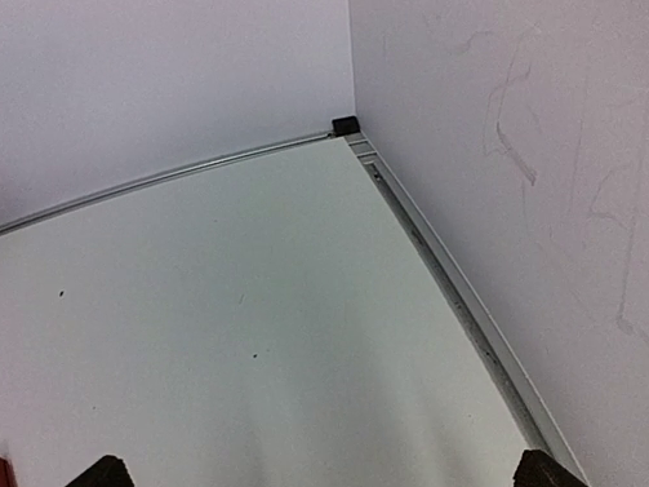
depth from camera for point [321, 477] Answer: ~21.9cm
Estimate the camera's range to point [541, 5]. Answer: ~17.7cm
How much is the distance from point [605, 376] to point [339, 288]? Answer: ~19.1cm
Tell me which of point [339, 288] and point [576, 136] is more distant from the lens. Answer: point [339, 288]
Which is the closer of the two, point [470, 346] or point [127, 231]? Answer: point [470, 346]
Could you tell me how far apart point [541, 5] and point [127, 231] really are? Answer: ~38.6cm
